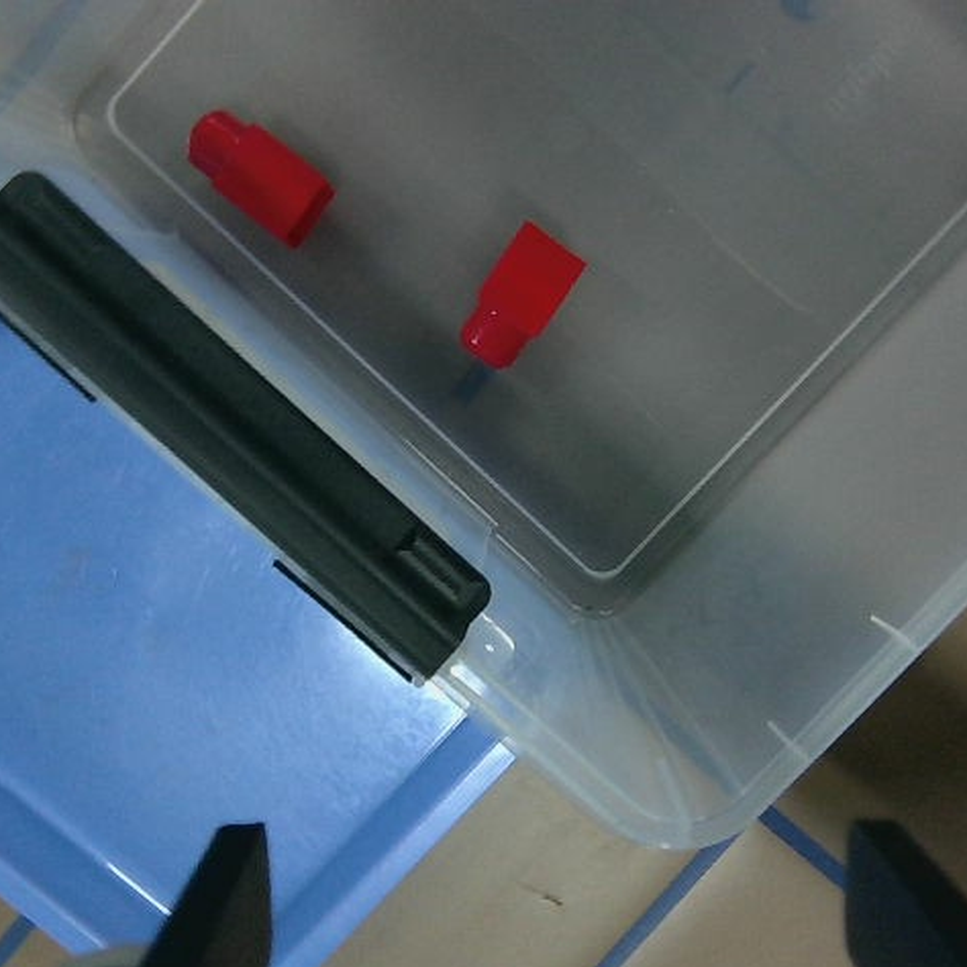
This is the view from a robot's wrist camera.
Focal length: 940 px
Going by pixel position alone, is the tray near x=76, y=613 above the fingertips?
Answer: yes
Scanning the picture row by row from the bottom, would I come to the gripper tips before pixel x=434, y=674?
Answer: yes
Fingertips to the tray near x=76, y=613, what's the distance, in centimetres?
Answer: 34
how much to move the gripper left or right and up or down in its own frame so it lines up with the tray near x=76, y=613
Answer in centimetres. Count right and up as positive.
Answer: (-20, -3)
